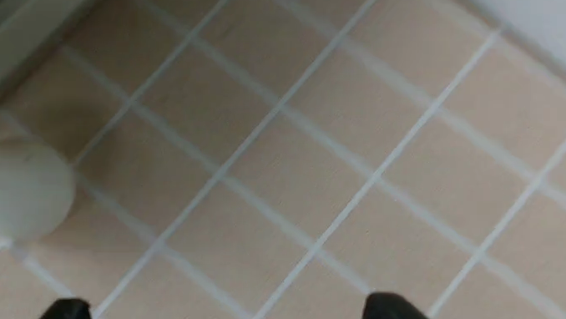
[INFO] farther of the spot at pixel <260, 74> and the box near <25, 42>: The spot at pixel <260, 74>
[INFO] the spot at pixel <291, 129> distance to camera: 30.3 cm
[INFO] direct distance the spot at pixel <226, 136>–the box near <25, 42>: 10.5 cm
[INFO] camera depth of the spot at pixel <106, 157>: 29.6 cm
[INFO] distance the spot at pixel <145, 146> to the spot at pixel <260, 74>: 5.5 cm
[INFO] depth of the spot at pixel <219, 189>: 29.6 cm
